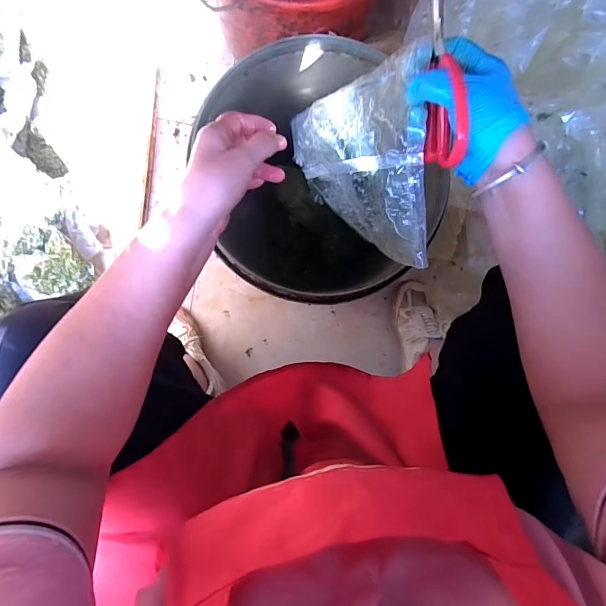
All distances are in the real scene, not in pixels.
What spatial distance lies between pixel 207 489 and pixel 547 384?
31.6 cm

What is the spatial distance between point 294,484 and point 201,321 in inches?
23.04

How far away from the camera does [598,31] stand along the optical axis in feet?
1.595

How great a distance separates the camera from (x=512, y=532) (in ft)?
0.710

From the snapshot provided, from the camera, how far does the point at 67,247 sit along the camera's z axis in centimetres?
66.3

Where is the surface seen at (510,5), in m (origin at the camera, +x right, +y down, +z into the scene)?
(0.295, -0.424, 0.527)

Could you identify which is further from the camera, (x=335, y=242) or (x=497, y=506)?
(x=335, y=242)

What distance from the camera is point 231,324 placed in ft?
2.675

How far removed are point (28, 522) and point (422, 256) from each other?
0.342m

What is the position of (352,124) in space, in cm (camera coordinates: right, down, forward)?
(4.8, -17.2, 36.5)

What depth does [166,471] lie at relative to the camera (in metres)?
0.351

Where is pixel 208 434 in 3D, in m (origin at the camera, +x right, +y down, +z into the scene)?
(-0.095, 0.133, 0.393)

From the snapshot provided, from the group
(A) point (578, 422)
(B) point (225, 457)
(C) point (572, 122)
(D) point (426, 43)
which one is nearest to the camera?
(A) point (578, 422)

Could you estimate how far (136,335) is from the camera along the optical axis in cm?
28.0

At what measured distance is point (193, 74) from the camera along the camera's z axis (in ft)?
2.631

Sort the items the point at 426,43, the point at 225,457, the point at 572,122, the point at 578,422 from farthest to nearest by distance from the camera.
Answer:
1. the point at 572,122
2. the point at 225,457
3. the point at 426,43
4. the point at 578,422

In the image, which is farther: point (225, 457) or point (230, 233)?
point (230, 233)

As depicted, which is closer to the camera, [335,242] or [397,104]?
[397,104]

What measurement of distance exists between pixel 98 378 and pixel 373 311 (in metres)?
0.643

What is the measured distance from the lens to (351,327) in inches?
32.90

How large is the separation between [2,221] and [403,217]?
24.65 inches

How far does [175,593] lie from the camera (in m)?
0.196

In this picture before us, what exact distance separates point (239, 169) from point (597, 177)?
1.771 feet
